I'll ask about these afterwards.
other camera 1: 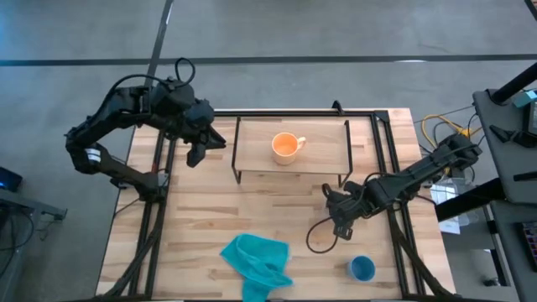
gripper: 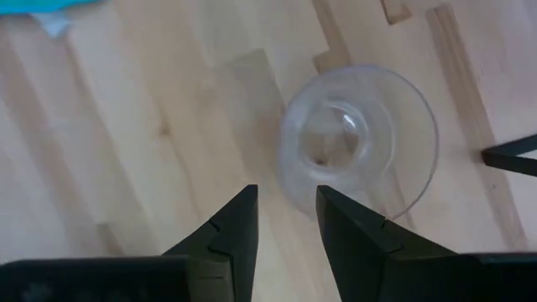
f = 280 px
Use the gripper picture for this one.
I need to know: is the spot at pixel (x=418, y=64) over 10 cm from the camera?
yes
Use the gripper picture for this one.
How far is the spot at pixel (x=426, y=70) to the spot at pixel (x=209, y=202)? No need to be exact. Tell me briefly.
The distance is about 19 cm.
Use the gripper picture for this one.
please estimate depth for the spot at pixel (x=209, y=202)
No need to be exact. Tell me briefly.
Estimated at 21 cm.
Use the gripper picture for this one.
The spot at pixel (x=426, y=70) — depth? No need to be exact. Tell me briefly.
19 cm from the camera.
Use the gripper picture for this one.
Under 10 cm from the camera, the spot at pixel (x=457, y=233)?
no
